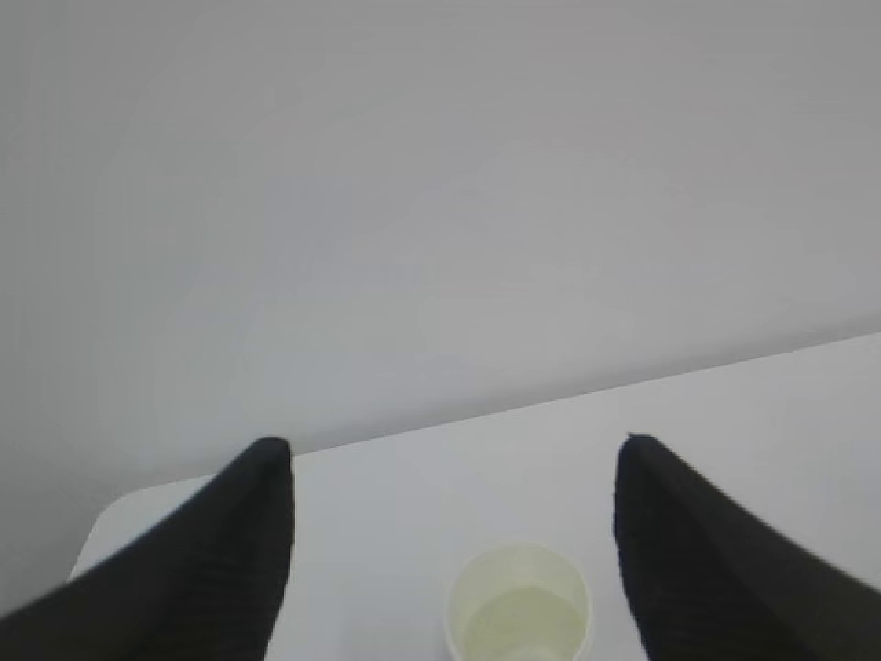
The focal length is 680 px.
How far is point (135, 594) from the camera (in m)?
0.07
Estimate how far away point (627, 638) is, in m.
0.37
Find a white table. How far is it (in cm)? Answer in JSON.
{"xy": [744, 412], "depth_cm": 50.6}
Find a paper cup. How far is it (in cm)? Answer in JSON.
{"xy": [519, 605], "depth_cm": 34.0}
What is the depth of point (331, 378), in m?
0.55
